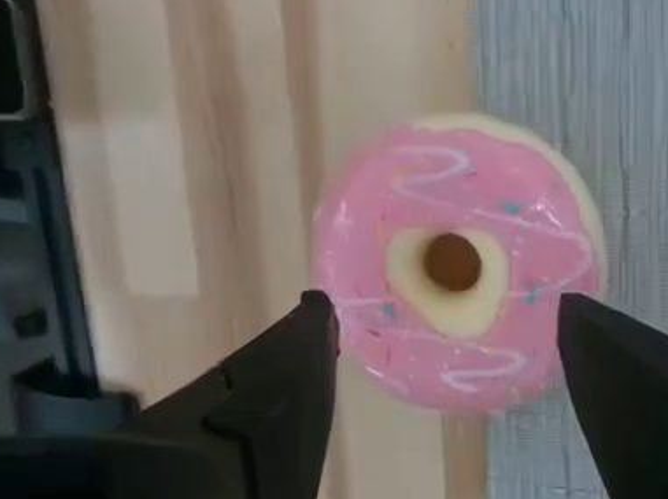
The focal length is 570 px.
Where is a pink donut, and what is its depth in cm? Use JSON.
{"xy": [460, 179], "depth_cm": 14.1}
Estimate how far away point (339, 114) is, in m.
0.176
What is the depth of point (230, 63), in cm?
18.5
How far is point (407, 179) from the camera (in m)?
0.146
